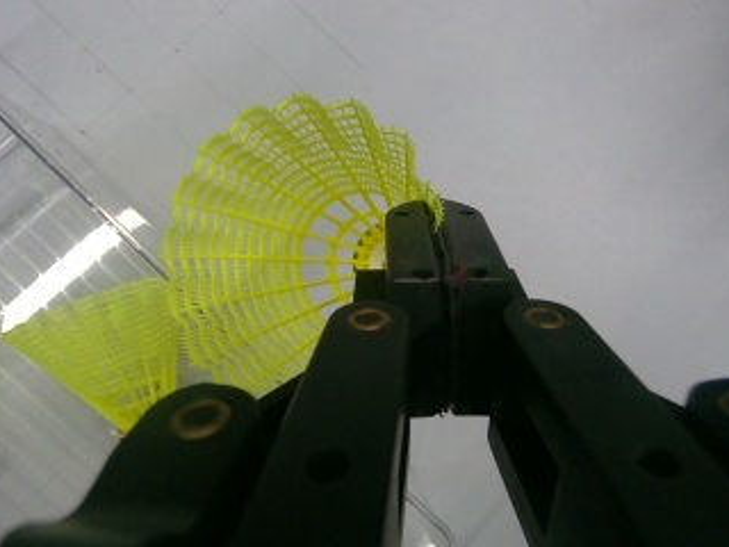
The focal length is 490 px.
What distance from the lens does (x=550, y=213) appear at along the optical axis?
257mm

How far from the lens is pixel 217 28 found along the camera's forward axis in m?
0.250

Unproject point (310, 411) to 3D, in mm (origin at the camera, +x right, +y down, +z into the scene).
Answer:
(-6, 17, 61)

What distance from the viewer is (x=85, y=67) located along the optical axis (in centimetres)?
24.4

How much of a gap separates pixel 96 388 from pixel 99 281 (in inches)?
2.44

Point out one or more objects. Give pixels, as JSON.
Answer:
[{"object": "yellow shuttlecock", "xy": [283, 233]}]

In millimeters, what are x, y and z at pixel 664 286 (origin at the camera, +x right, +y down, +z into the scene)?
(165, 7, 260)

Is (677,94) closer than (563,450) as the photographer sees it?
No

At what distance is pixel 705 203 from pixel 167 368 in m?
0.290

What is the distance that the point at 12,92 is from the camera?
0.790ft

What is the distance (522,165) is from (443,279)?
0.629 ft

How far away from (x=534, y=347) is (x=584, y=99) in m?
0.240

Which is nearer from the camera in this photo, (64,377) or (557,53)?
(64,377)

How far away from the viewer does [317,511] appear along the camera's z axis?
4.8cm

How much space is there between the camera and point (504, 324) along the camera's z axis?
0.257 ft

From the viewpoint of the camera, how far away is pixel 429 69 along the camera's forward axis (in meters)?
0.257

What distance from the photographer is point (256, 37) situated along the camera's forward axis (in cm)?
25.1

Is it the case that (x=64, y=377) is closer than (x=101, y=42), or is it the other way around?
(x=64, y=377)
